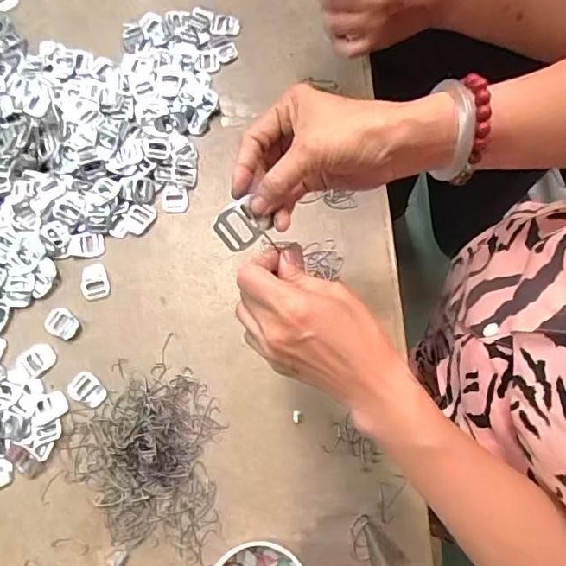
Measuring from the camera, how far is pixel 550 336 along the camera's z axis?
1.021ft

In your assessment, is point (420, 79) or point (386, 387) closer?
point (386, 387)

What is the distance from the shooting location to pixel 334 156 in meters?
0.325

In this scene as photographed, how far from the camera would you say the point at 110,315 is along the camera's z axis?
563 mm

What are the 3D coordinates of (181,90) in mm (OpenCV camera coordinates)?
(-124, -231, 627)

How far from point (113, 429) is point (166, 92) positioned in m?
0.400

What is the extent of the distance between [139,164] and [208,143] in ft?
0.284

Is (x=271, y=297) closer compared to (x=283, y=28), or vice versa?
(x=271, y=297)

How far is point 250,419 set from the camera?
528 mm

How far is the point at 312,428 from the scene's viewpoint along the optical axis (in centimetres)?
52.2

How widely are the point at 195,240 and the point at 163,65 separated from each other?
23.0cm

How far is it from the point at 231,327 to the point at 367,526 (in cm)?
25.2

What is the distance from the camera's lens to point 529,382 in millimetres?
320

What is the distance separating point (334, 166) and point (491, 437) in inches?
9.74

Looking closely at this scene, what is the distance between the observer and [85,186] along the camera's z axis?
58.8cm

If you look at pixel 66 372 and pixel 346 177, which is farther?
pixel 66 372

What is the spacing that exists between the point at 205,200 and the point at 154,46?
0.700 ft

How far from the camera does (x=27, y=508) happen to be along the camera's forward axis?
501 millimetres

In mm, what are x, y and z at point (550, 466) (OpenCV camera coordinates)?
(150, 104, 279)

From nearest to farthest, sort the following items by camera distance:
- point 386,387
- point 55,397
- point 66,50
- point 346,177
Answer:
point 386,387, point 346,177, point 55,397, point 66,50

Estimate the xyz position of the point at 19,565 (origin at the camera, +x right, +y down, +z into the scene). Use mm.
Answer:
(-266, 286, 487)

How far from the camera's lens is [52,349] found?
0.547 metres

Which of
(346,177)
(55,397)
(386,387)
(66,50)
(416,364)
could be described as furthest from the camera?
(416,364)
